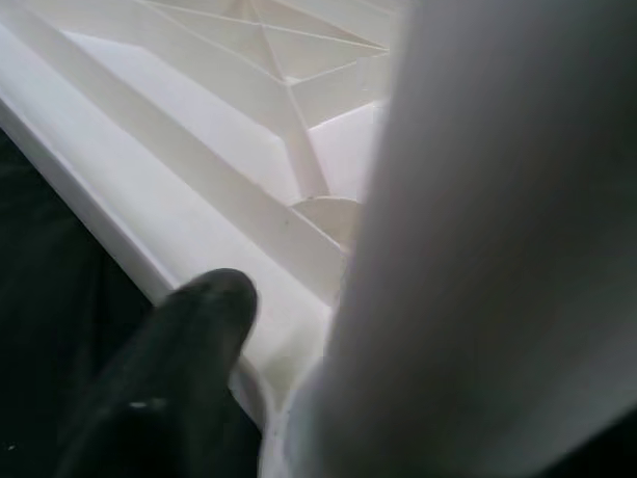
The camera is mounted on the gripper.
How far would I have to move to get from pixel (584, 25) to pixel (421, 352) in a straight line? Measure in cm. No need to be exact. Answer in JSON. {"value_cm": 7}
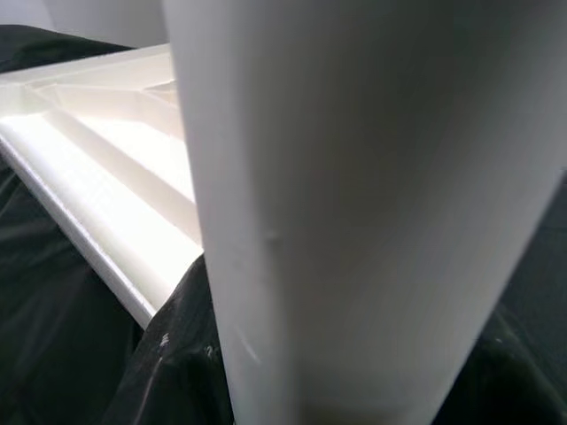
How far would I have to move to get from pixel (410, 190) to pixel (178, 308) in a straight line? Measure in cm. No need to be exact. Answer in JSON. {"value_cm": 4}
